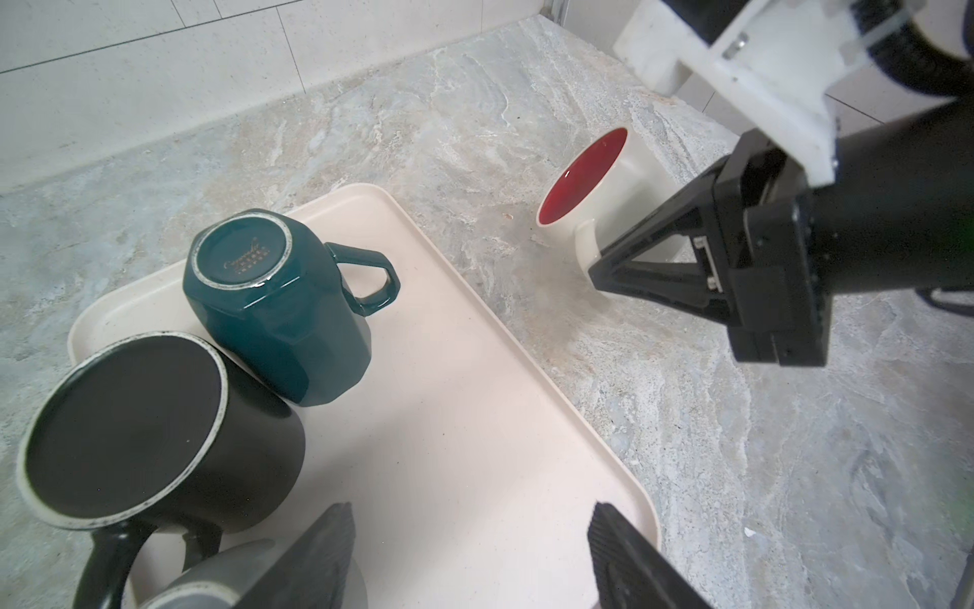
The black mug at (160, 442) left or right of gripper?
left
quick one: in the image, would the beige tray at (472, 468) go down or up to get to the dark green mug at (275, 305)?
up
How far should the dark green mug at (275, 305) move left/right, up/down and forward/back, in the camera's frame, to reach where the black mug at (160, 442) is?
left: 4 centimeters; down: 5 centimeters; back: 2 centimeters
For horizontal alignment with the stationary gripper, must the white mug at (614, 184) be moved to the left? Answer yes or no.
yes
